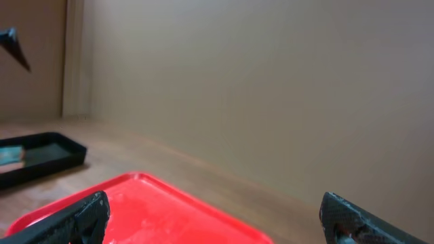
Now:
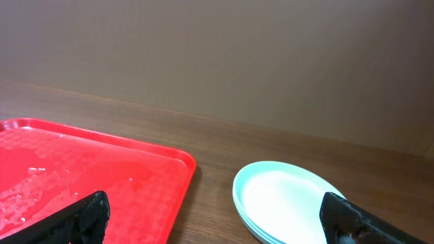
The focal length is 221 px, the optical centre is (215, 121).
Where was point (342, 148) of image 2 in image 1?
out of view
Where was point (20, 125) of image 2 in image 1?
[138, 178]
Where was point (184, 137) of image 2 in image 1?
[264, 217]
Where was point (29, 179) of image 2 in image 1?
[141, 232]
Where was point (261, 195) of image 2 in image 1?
out of view
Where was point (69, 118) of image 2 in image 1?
[170, 176]
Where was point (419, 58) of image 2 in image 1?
out of view
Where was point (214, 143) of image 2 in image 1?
[294, 231]
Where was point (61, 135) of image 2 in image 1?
[165, 194]
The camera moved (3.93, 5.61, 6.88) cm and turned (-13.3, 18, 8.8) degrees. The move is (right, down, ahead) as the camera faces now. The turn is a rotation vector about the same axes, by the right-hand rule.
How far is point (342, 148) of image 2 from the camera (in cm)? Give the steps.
Match in image 1: out of view, so can't triangulate
Estimated depth ≈ 56.9 cm
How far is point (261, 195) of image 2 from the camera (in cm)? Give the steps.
Match in image 1: out of view, so can't triangulate
Estimated depth ≈ 36.3 cm
